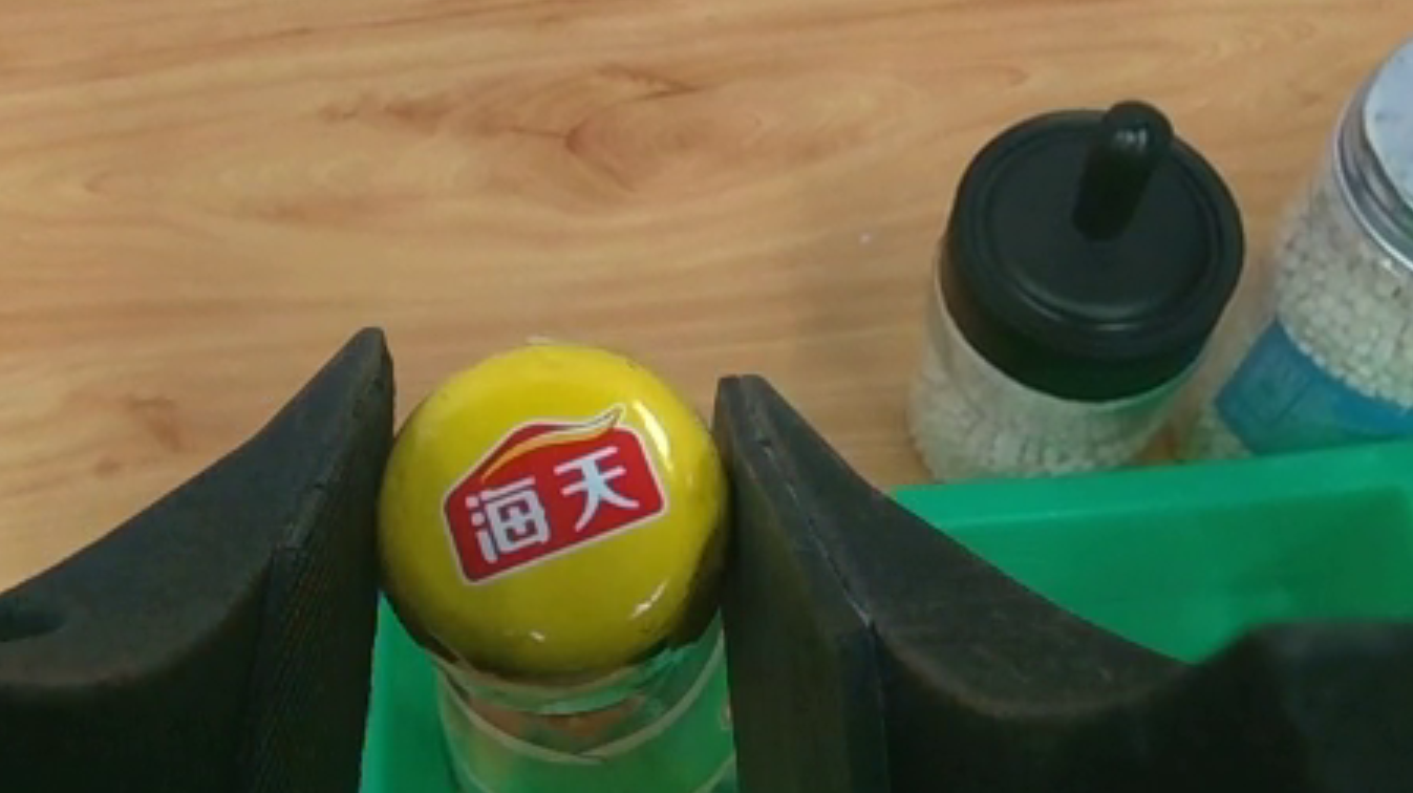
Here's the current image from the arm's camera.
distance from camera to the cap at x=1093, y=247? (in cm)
29 cm
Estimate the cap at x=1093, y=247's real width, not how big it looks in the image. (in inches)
2 in
